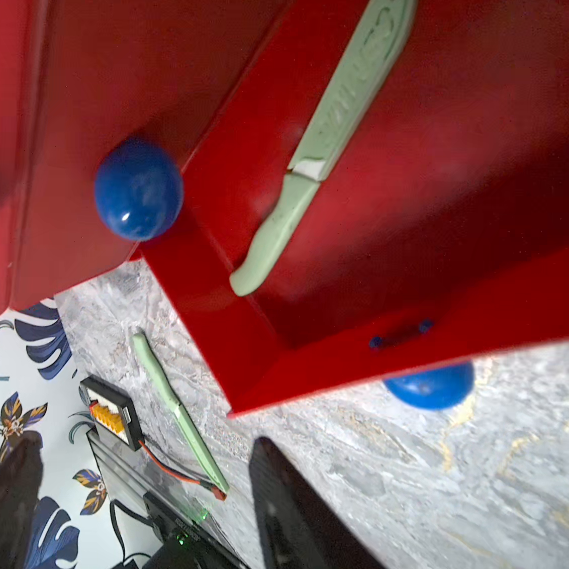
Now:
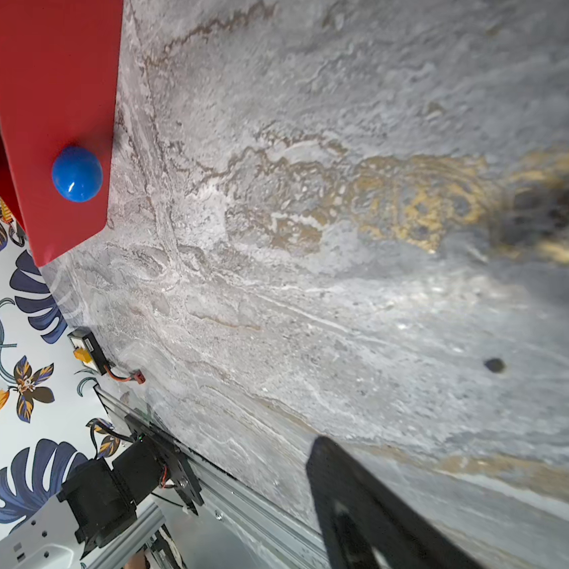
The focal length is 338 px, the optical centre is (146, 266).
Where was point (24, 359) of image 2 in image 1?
[15, 396]
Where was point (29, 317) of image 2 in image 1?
[28, 346]
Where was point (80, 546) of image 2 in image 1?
out of view
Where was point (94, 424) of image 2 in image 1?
[81, 476]
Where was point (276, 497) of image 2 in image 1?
out of view
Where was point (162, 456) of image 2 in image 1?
[209, 568]
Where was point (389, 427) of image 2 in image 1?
out of view
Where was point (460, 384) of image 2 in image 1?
out of view
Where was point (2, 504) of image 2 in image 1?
out of view
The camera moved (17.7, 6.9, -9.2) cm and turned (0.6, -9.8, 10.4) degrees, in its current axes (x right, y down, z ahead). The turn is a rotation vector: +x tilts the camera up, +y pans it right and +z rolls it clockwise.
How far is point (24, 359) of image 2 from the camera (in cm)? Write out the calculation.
Match in image 1: (15, 396)
Lens distortion: small, but non-square pixels can throw off triangulation
Depth by eye ≈ 72.7 cm
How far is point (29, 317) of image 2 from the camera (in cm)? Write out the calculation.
Match in image 1: (28, 346)
Lens distortion: small
With the camera's turn undone = (28, 346) rotated by (-0.6, 9.8, -10.4) degrees = (105, 361)
Parallax in x = 105 − 29 = 76 px
Pixels from centre = 105 − 146 = -41 px
Depth = (focal length × move right − pixels from centre × move ahead) / parallax = (338 × 17.7 − (-41) × (-9.2)) / 76 = (5982.6 − 377.2) / 76 = 5605.4 / 76 = 73.8 cm
